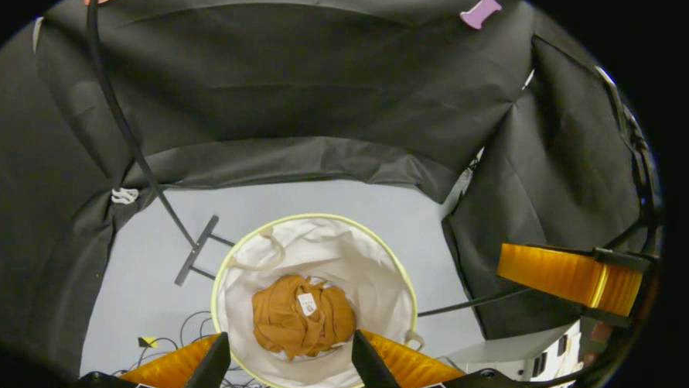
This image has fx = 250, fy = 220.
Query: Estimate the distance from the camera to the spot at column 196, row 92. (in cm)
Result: 55.9
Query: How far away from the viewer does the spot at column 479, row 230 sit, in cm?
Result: 87.4
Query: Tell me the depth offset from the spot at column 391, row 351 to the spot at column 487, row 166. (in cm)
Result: 76.7
